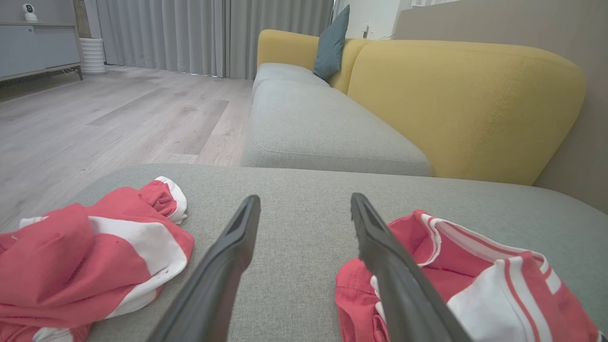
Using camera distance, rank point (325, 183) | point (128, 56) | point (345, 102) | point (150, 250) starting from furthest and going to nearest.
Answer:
point (128, 56), point (345, 102), point (325, 183), point (150, 250)

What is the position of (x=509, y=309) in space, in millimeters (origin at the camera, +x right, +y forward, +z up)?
(133, 144, -84)

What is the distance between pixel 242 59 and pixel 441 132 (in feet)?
10.951

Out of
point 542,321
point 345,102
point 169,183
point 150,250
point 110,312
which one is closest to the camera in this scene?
point 542,321

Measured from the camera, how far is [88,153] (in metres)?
1.073

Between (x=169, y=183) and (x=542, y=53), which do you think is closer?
(x=169, y=183)

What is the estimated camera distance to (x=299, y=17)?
3.172 meters

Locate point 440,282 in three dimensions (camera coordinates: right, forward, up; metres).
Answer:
(0.116, 0.196, -0.087)

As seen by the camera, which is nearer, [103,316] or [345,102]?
[103,316]

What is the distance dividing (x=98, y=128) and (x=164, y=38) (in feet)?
8.060

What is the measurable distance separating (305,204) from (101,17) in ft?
13.769

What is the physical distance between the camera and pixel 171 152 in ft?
3.947

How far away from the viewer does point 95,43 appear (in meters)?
2.362

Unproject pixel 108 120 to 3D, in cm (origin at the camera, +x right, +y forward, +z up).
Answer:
(-124.7, 143.4, 38.7)

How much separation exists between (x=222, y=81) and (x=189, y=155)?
7.220 ft

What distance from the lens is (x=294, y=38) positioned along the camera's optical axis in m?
2.504

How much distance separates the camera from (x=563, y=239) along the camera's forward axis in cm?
34.5

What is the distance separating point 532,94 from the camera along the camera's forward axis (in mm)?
545

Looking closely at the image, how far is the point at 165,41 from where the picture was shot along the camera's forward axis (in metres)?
3.055

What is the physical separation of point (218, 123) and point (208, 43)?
222.1 centimetres

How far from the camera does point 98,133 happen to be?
49.92 inches

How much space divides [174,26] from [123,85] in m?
1.344

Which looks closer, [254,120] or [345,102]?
[254,120]
